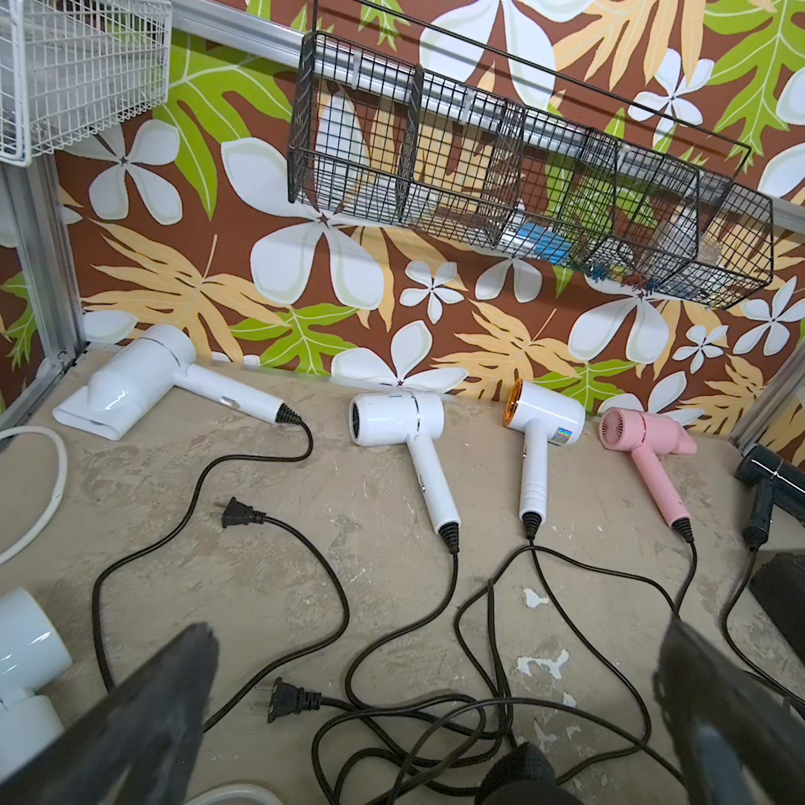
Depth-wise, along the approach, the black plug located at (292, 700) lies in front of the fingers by 15.5 cm.
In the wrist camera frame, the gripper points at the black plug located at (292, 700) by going down.
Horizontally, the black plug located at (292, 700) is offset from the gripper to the left.
